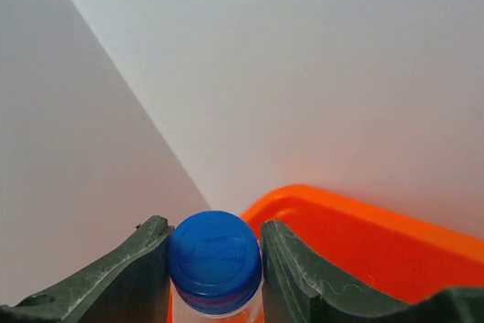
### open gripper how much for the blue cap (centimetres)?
2.6 cm

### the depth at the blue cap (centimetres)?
11.4 cm

